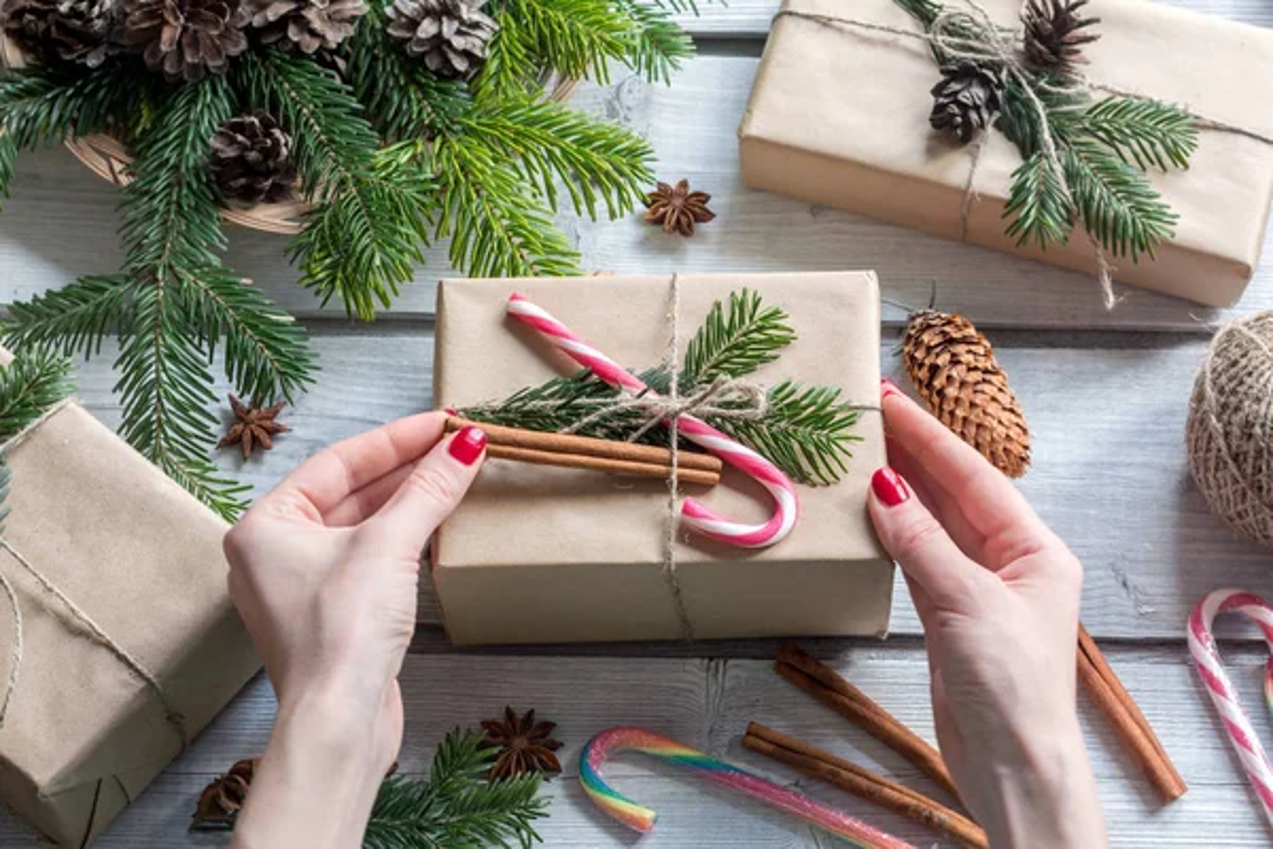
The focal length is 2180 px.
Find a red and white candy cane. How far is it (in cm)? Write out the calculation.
Position in the image: (690, 434)
Edge pixels: (512, 296), (788, 533)
Apparent size = sqrt((788 - 512)^2 + (533 - 296)^2) = 364 px
Actual size ≈ 15.2 cm
Depth = focal length * actual size / apparent size = 2180 * 15.2 / 364 = 91.0 cm
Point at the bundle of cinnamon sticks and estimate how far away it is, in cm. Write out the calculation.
Position in the image: (595, 455)
Edge pixels: (448, 431), (720, 472)
Apparent size = sqrt((720 - 448)^2 + (472 - 431)^2) = 275 px
Actual size ≈ 11.5 cm
Depth = focal length * actual size / apparent size = 2180 * 11.5 / 275 = 91.2 cm
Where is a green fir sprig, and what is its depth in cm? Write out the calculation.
Position in the image: (709, 357)
Edge pixels: (463, 408), (862, 408)
Apparent size = 862 - 463 = 399 px
Actual size ≈ 16.9 cm
Depth = focal length * actual size / apparent size = 2180 * 16.9 / 399 = 92.3 cm
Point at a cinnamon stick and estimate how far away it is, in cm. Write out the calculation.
Position in the image: (588, 446)
Edge pixels: (446, 425), (722, 465)
Apparent size = sqrt((722 - 446)^2 + (465 - 425)^2) = 279 px
Actual size ≈ 11.7 cm
Depth = focal length * actual size / apparent size = 2180 * 11.7 / 279 = 91.4 cm
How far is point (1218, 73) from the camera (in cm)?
103.4
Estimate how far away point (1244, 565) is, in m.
1.01
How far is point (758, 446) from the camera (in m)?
0.92
